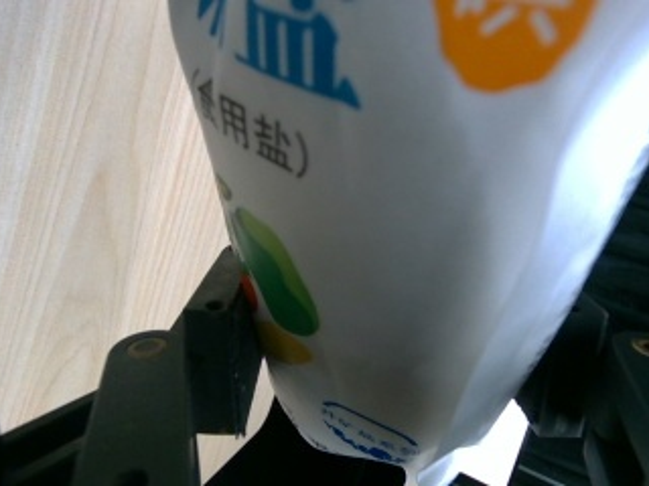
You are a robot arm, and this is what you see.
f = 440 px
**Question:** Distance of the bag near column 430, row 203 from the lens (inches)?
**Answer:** Around 2 in

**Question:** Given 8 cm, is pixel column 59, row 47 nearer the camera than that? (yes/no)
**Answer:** No

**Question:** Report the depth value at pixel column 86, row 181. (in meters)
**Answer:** Around 0.18 m

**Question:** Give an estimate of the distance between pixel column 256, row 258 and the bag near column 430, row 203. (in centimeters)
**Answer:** Around 3 cm

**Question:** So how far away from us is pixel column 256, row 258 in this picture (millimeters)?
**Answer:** Around 69 mm

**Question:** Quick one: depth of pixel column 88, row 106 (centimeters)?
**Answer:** Around 17 cm

